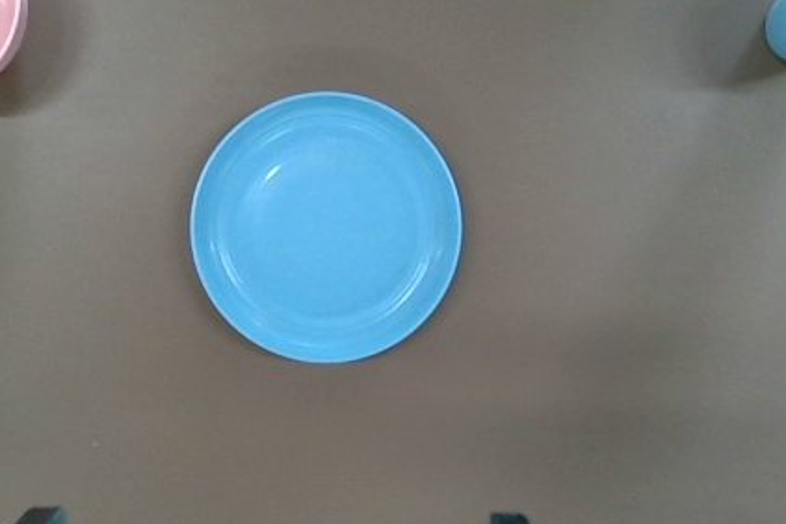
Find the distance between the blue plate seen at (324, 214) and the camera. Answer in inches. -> Estimated at 21.5 inches.
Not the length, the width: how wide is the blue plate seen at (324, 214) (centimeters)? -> Approximately 20.1 centimeters.
